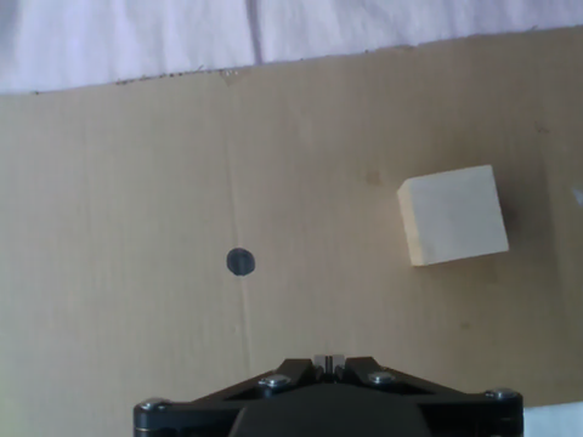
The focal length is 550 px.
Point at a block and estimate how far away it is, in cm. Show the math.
Position in the image: (450, 204)
Opposite edges: (444, 173), (460, 258)
Size in pixels = √((460 − 444)² + (258 − 173)²) = 86 px
Physical size ≈ 5.8 cm
Depth = focal length × physical size / size in pixels = 550 × 5.8 / 86 = 37.1 cm
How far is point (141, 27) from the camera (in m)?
0.451
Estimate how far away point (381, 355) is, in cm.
42.0
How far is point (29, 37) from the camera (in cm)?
45.0
